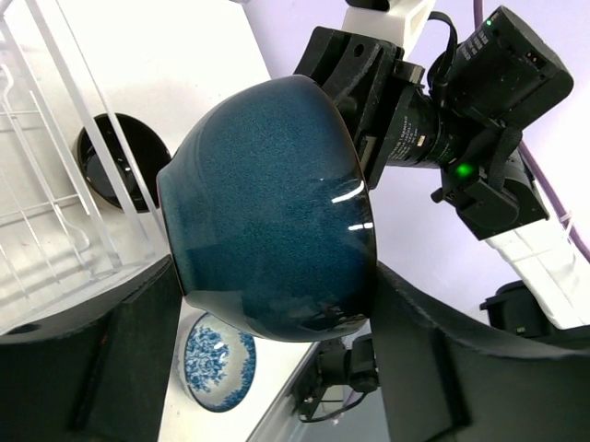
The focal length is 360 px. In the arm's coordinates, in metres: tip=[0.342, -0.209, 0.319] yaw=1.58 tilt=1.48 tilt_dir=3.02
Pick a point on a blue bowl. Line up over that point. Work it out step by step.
Blue bowl: pixel (263, 191)
Where the gripper would land: (279, 266)
Offset right in the picture ≈ -0.038 m
Offset up in the picture ≈ 0.007 m
Picture right, in the arm's axes = (cos(yaw), sin(yaw)) = (cos(1.58), sin(1.58)) = (-0.009, 1.000)
Picture up, in the arm's axes = (-sin(yaw), cos(yaw)) = (-1.000, -0.009)
Move = offset right * picture right + offset up * picture up = -0.038 * (-0.009, 1.000) + 0.007 * (-1.000, -0.009) = (-0.007, -0.038) m
Target = tip + move = (0.342, -0.209) + (-0.007, -0.038) = (0.335, -0.247) m
Distance to move = sqrt((-0.007)^2 + (-0.038)^2) = 0.039 m
Lined up before moving (within 0.02 m)? 0.039 >= 0.02, so no
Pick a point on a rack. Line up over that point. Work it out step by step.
Rack: pixel (68, 249)
Where the gripper would land: (279, 266)
Offset right in the picture ≈ 0.023 m (measured in the arm's xy plane; from this camera angle, the point appears left of the landing spot)
Offset up in the picture ≈ 0.102 m
Picture right, in the arm's axes = (cos(yaw), sin(yaw)) = (cos(1.58), sin(1.58)) = (-0.009, 1.000)
Picture up, in the arm's axes = (-sin(yaw), cos(yaw)) = (-1.000, -0.009)
Move = offset right * picture right + offset up * picture up = 0.023 * (-0.009, 1.000) + 0.102 * (-1.000, -0.009) = (-0.102, 0.022) m
Target = tip + move = (0.342, -0.209) + (-0.102, 0.022) = (0.240, -0.187) m
Distance to move = sqrt((-0.102)^2 + 0.022^2) = 0.104 m
Lined up before moving (within 0.02 m)? 0.104 >= 0.02, so no
